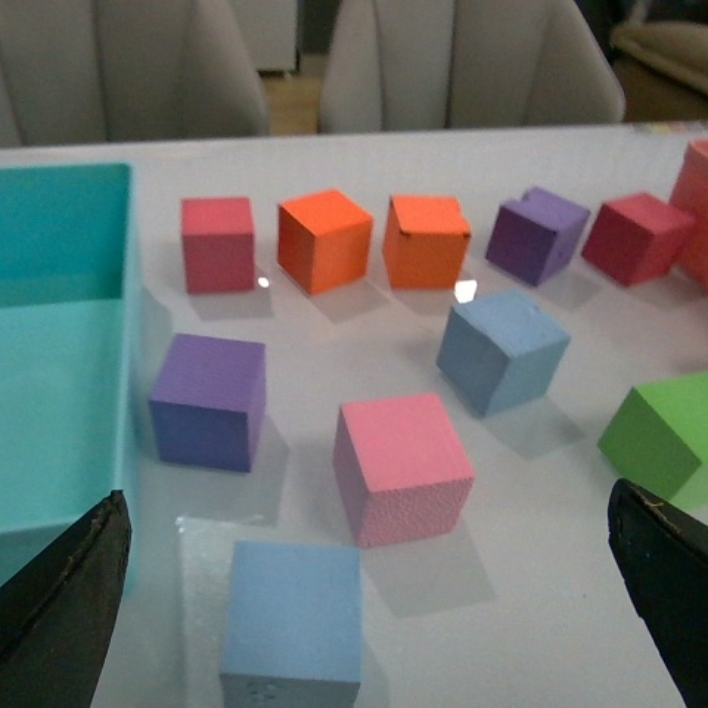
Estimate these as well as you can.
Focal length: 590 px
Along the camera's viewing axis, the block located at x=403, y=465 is 12.1 inches out.
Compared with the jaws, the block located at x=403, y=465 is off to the right.
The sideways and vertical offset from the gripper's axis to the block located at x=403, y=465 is 1.8 inches to the right and 5.2 inches down.
